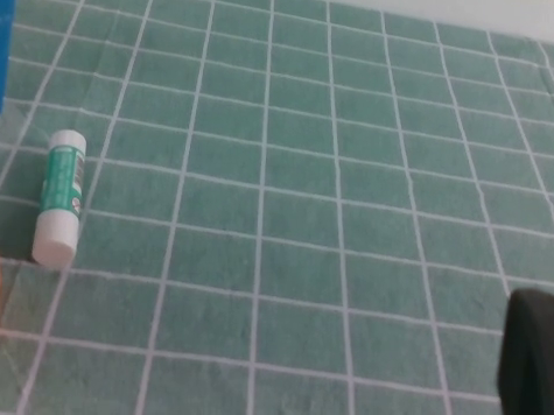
<question>Give your best guess for how wide the glue stick is.
[A] 3.6 cm [B] 6.5 cm [C] 2.0 cm</question>
<answer>[C] 2.0 cm</answer>
<question>depth from camera for the glue stick
[A] 34.9 cm [B] 21.7 cm</question>
<answer>[A] 34.9 cm</answer>
